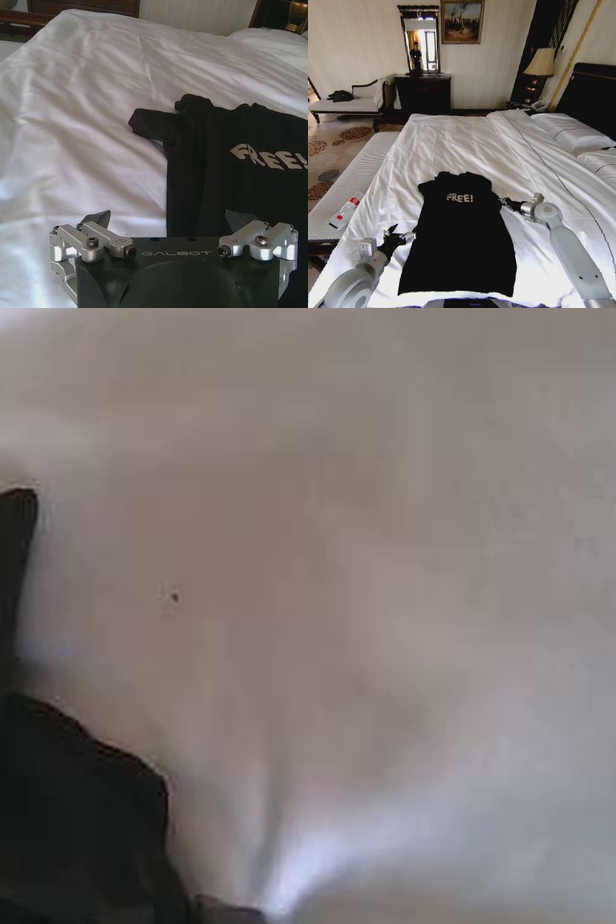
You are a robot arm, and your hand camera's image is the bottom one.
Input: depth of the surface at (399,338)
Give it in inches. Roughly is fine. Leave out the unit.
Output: 10
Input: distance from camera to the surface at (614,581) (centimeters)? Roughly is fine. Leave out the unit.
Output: 19
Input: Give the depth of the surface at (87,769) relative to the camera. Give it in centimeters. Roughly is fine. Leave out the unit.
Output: 25
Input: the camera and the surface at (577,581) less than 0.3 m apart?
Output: Yes.
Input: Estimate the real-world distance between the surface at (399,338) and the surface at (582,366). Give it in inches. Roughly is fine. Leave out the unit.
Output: 2
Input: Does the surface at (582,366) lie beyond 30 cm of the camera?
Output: No.
